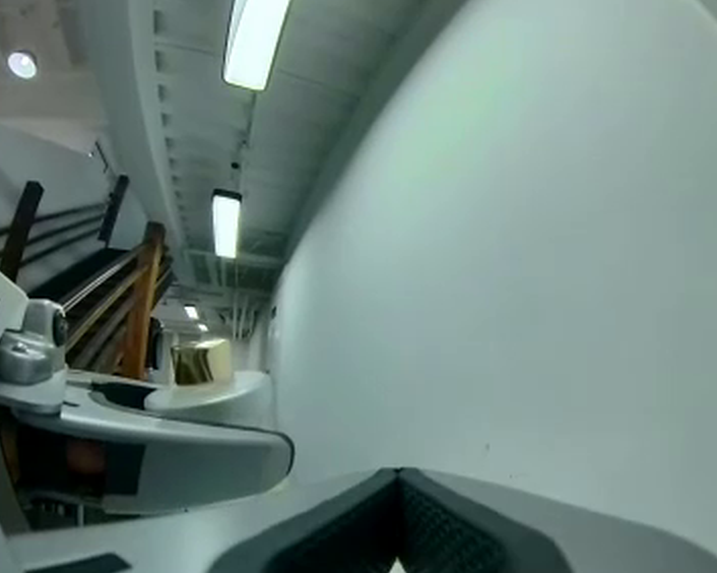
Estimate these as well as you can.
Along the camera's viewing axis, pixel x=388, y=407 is 0.734 meters out.
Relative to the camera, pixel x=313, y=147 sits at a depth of 1.822 meters.
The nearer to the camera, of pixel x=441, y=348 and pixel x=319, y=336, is pixel x=441, y=348.
